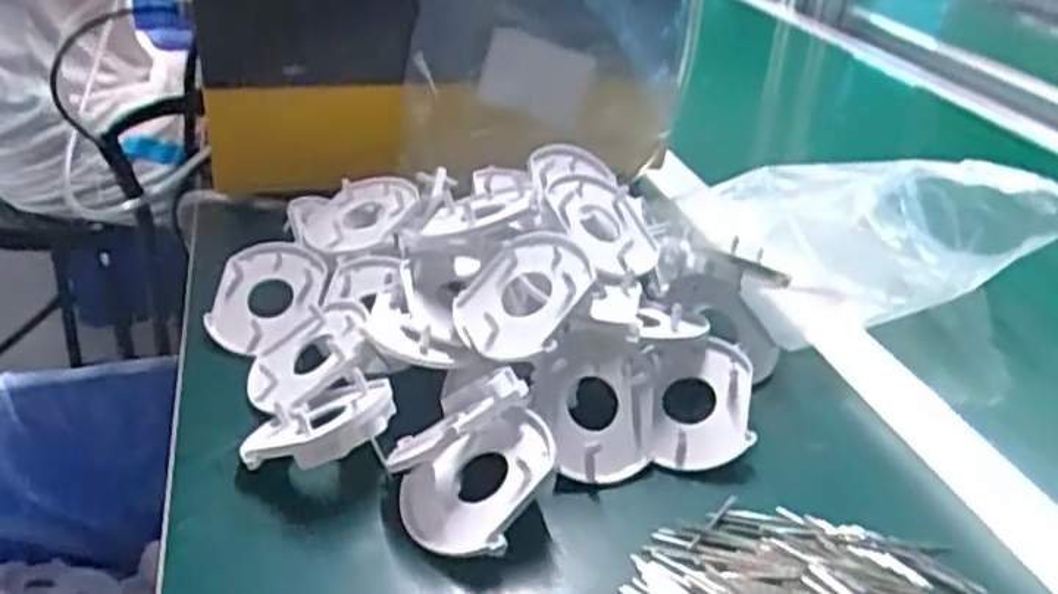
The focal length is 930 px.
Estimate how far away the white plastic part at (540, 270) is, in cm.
44.3
